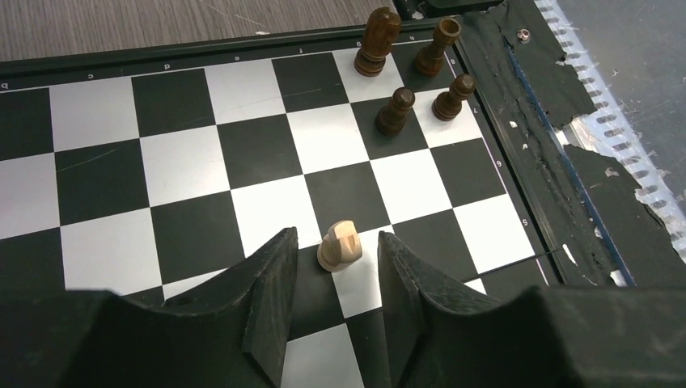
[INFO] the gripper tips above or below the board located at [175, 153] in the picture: below
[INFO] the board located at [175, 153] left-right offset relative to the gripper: 3 inches to the left
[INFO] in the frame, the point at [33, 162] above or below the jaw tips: above
